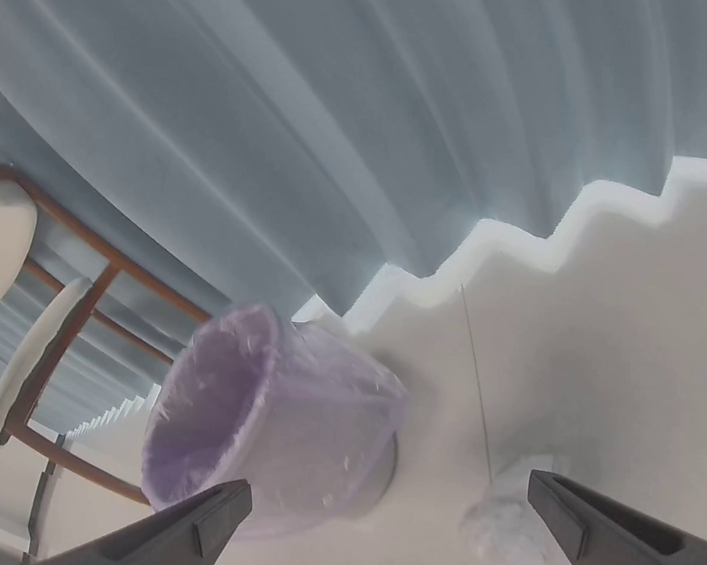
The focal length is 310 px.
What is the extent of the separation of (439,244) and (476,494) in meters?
0.366

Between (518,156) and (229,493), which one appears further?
(518,156)

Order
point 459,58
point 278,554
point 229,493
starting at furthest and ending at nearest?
point 278,554
point 459,58
point 229,493

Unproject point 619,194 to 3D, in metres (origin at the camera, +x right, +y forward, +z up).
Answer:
(0.440, 0.401, 0.170)

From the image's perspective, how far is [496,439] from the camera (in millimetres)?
298

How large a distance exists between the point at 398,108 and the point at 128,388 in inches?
48.47

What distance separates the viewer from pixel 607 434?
22.5cm

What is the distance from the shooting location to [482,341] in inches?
15.80

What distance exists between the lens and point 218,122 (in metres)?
0.405

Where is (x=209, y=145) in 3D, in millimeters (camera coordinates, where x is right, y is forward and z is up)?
(-201, 403, 193)

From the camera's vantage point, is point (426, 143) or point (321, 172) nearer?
point (426, 143)

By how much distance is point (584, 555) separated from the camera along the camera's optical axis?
0.044m

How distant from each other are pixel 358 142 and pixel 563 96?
29.4 cm

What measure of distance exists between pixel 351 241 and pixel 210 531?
51.7 centimetres

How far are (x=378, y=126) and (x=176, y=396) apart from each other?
0.412m

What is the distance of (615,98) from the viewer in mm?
302

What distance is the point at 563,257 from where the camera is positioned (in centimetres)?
40.7

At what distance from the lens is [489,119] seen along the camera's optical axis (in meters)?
0.346

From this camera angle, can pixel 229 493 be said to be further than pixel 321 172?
No

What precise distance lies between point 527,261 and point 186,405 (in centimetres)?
52.2

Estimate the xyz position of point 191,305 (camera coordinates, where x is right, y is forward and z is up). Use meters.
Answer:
(-0.379, 0.682, -0.044)

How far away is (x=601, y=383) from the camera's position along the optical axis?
26.2 centimetres

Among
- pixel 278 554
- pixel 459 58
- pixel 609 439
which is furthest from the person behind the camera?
pixel 278 554
